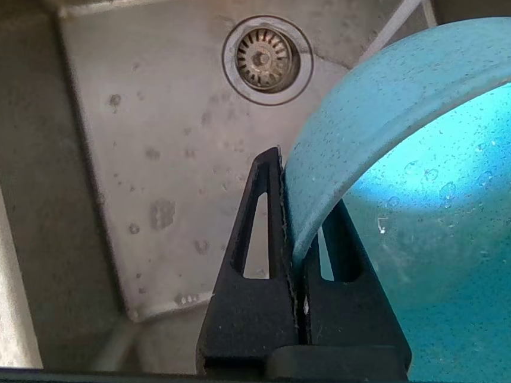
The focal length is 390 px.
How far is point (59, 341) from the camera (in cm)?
27.6
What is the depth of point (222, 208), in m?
0.47
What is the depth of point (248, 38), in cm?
49.9
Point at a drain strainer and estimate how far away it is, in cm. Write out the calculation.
Position in the image: (267, 59)
Edges: (222, 60), (312, 60)
Span in pixels = 312 - 222 = 90 px
Actual span: about 11.7 cm
Depth = focal length * actual span / span in pixels = 390 * 11.7 / 90 = 50.7 cm
